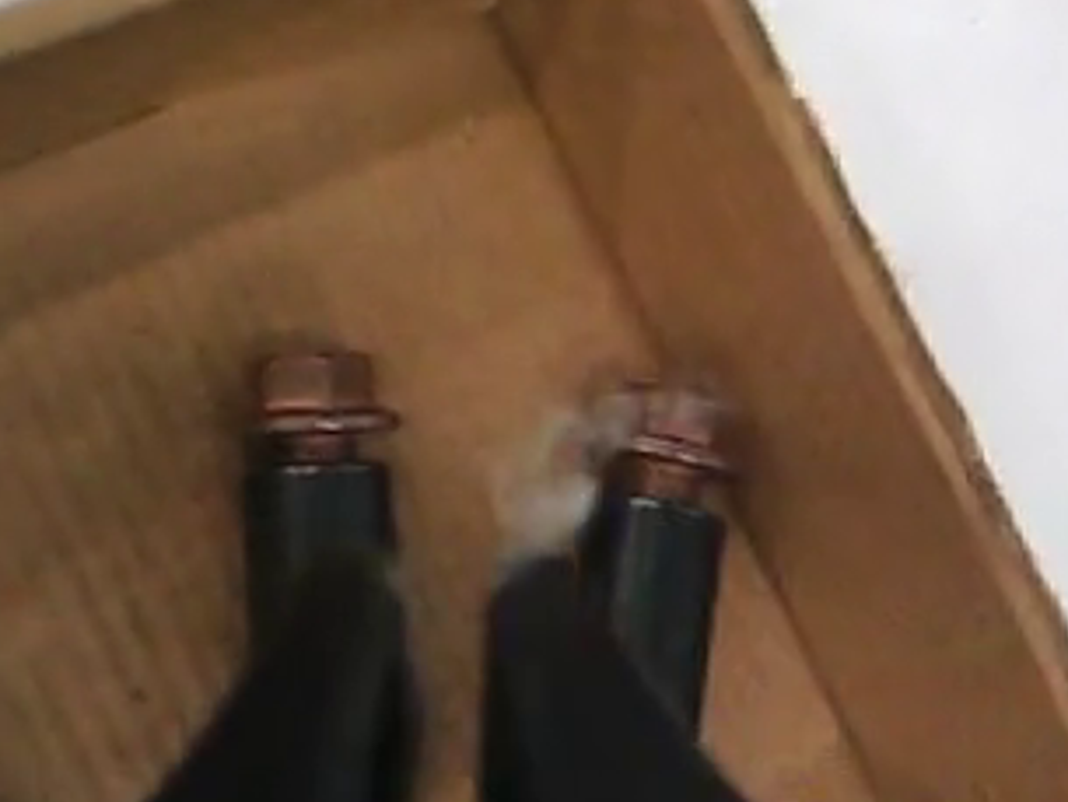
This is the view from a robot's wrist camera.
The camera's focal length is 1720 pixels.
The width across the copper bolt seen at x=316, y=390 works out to 1.5 cm.
